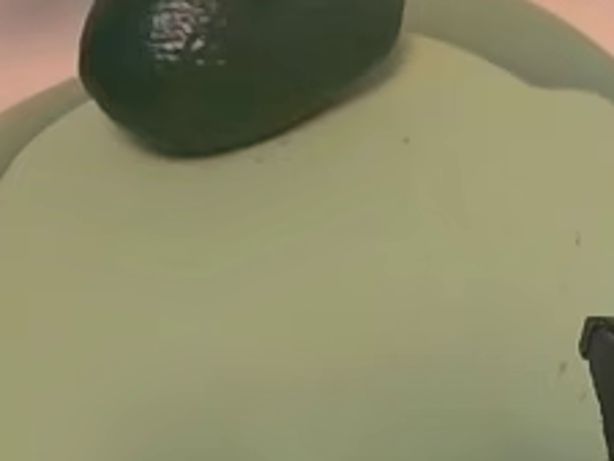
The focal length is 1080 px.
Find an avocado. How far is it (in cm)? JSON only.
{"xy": [214, 55], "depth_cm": 30.7}
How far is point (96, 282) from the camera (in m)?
0.298
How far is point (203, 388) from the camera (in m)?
0.261
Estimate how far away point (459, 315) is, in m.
0.260
